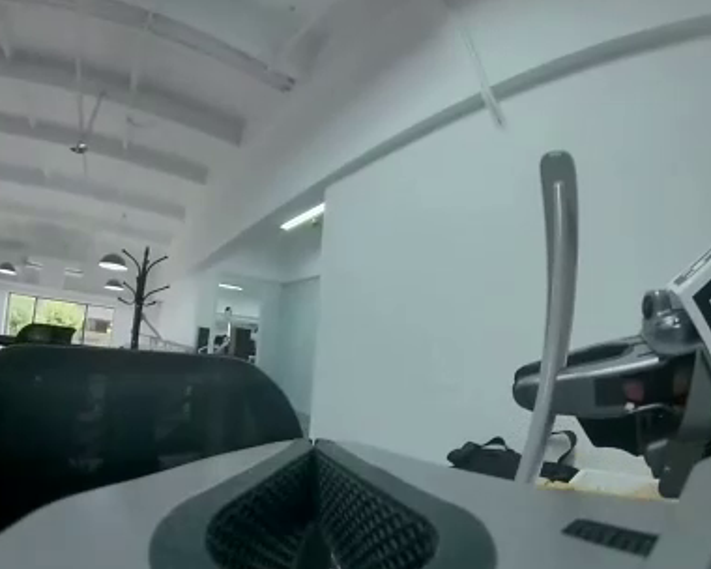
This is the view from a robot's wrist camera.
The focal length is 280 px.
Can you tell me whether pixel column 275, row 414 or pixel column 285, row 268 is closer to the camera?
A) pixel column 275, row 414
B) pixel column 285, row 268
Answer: A
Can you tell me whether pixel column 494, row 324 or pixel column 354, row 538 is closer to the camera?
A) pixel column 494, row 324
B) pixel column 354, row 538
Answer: B
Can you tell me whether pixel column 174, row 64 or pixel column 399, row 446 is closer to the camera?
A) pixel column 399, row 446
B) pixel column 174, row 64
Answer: A
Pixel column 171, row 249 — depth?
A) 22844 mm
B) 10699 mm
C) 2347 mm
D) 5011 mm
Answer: D
